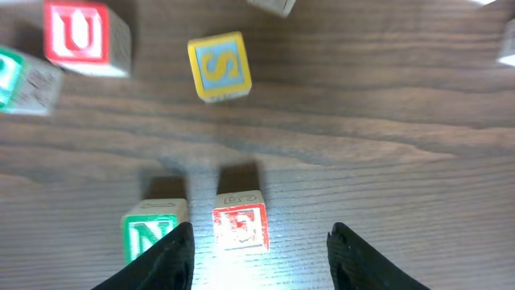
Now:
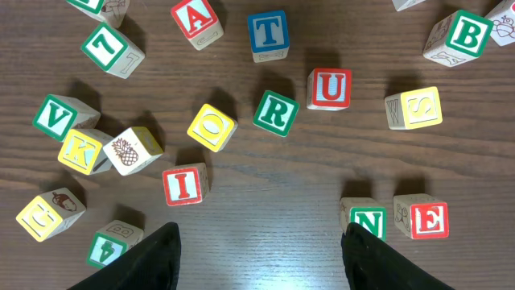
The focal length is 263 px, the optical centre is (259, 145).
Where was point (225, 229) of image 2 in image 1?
out of view
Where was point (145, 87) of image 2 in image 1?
out of view
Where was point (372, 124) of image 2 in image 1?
[182, 96]
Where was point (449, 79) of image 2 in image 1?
[285, 32]
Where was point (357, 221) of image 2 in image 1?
[135, 235]
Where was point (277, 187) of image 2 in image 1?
[46, 188]
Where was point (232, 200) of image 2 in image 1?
out of view
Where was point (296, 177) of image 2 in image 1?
[74, 173]
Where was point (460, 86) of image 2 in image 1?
[300, 43]
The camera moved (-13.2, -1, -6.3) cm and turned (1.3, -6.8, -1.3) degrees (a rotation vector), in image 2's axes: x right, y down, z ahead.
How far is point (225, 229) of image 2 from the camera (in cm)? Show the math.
Match in image 1: out of view, so can't triangulate
Depth ≈ 24.6 cm
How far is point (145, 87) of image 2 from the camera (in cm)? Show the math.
Match in image 1: out of view, so can't triangulate
Depth ≈ 24.0 cm
